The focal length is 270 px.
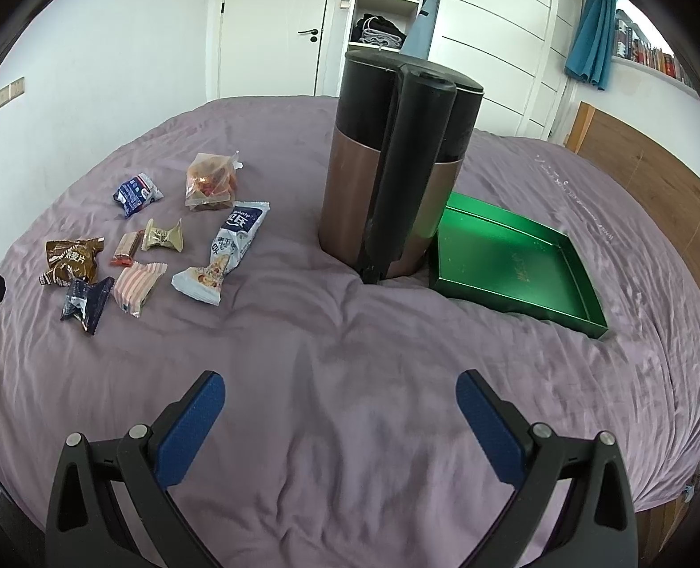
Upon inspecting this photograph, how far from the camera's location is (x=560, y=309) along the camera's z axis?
1.011 ft

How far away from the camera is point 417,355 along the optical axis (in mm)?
218

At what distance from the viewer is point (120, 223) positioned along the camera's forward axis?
28.5 centimetres

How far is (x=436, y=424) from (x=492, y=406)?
116mm

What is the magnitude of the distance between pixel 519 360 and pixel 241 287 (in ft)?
0.928

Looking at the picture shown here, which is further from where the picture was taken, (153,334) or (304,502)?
(153,334)

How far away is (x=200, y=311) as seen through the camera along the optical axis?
8.59 inches

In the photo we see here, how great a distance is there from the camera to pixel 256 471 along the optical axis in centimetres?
13.8

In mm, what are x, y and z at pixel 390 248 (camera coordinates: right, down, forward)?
(31, -28, 208)

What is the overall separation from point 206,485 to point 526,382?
0.279 m

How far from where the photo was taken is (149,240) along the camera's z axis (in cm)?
25.7

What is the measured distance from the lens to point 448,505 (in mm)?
130

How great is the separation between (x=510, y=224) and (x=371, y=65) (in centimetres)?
38.2

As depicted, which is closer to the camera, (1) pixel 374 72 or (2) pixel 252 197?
(1) pixel 374 72

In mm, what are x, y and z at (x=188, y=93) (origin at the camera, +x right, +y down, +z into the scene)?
(-1351, -1637, 1598)

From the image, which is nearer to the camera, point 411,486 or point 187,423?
point 187,423

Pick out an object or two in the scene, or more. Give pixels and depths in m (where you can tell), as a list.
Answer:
- wooden headboard [638, 160]
- green tray [567, 271]: 0.376 m

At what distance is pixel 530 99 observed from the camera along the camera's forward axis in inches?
44.28
